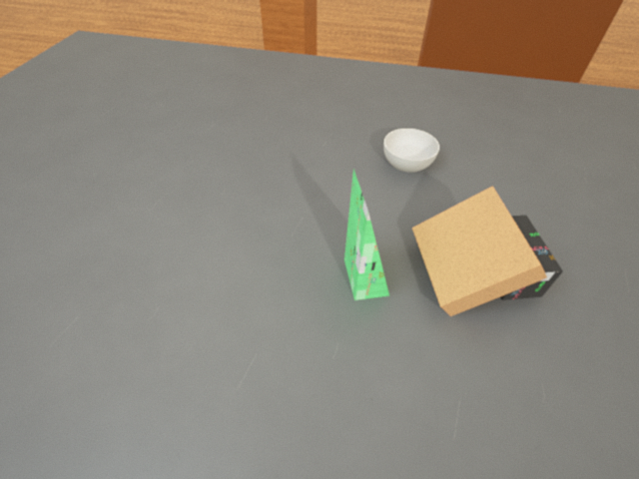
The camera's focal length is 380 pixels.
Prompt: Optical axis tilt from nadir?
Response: 41 degrees

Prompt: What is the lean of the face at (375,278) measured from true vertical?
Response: 0 degrees

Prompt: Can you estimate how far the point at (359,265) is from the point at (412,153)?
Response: 28.2 centimetres

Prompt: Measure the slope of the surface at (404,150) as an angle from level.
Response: 1 degree

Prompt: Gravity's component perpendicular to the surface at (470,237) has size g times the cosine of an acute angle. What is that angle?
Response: 37 degrees

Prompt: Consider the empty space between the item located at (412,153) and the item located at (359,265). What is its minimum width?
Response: 15.9 centimetres

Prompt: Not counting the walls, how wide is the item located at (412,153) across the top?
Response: 7.7 centimetres

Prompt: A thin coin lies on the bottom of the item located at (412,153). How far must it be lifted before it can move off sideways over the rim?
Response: 2.4 centimetres

